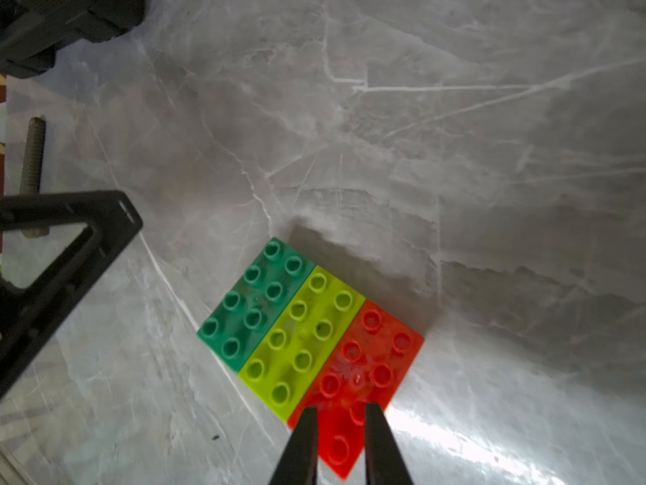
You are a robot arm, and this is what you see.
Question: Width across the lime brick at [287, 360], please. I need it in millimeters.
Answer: Roughly 30 mm.

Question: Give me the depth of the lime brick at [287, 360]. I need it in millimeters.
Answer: Roughly 137 mm.

